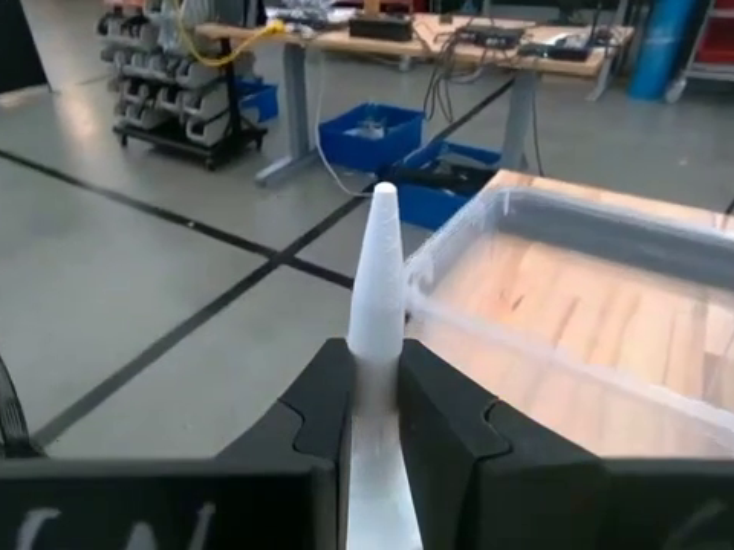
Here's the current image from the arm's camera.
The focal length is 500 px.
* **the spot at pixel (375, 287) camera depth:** 4 inches
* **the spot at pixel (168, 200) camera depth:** 103 inches
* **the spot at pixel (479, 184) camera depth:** 93 inches
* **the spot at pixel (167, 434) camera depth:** 55 inches
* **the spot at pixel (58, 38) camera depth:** 180 inches
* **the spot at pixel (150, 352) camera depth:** 66 inches
